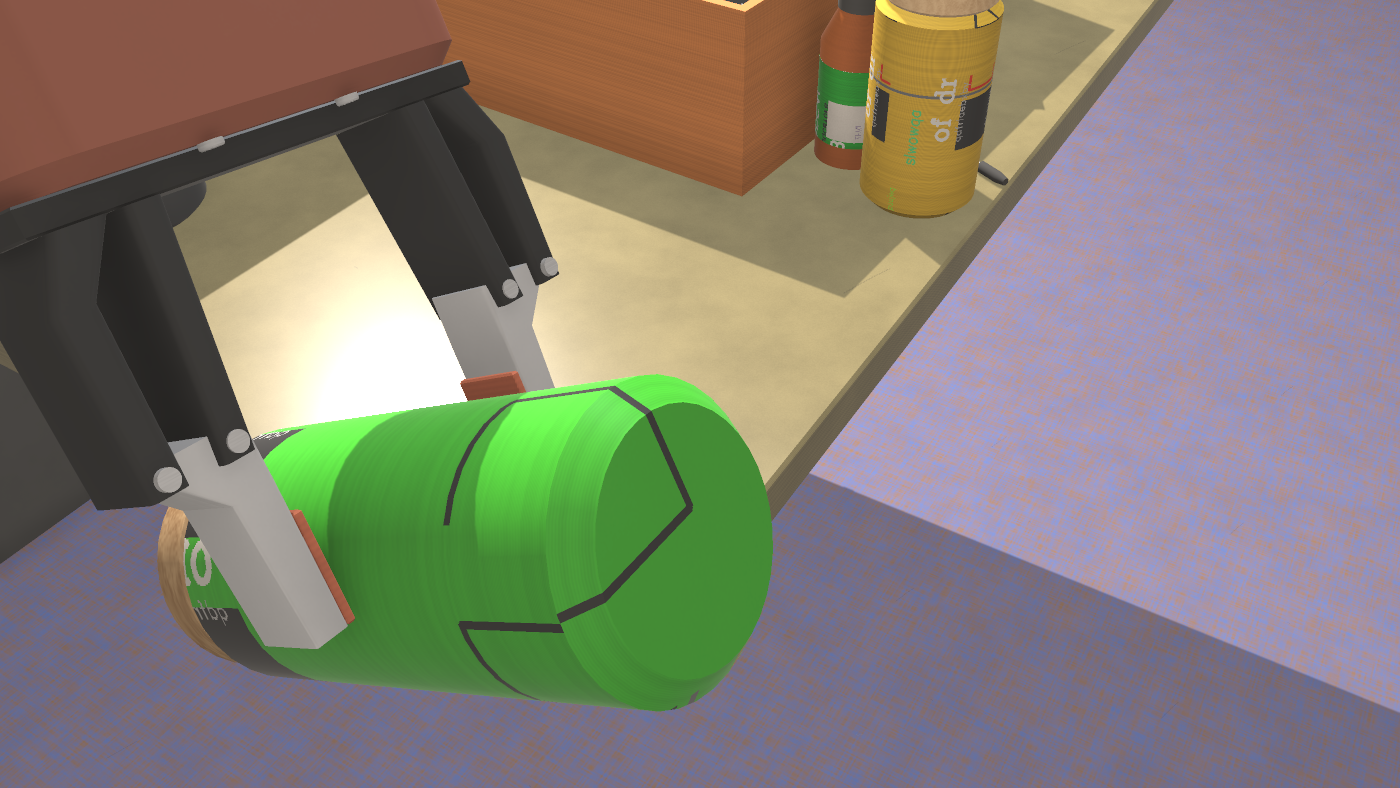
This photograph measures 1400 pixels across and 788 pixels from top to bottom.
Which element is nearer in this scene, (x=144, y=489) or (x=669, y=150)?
(x=144, y=489)

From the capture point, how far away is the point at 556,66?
2.558ft

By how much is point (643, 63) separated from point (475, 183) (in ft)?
1.56

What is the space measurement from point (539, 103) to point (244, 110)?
600 millimetres

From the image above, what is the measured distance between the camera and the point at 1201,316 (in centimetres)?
185.2

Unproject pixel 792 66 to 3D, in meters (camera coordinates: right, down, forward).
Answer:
(0.058, -0.204, 0.740)

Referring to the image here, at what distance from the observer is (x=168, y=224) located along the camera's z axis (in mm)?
216

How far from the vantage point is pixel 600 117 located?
30.79 inches

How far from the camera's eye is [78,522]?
1.54m

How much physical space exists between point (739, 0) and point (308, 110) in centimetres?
68.3

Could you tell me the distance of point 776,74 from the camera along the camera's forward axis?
727 mm

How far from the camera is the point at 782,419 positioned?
23.14 inches

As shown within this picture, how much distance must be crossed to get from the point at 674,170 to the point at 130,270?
57.3 centimetres

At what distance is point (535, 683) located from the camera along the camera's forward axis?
22.1cm

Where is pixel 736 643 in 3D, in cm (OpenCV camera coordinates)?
(0.7, 4.9, 23.1)

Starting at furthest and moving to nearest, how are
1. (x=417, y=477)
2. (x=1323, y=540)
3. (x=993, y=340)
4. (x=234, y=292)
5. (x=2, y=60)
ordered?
(x=993, y=340)
(x=1323, y=540)
(x=234, y=292)
(x=417, y=477)
(x=2, y=60)

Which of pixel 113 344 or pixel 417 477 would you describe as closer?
pixel 113 344
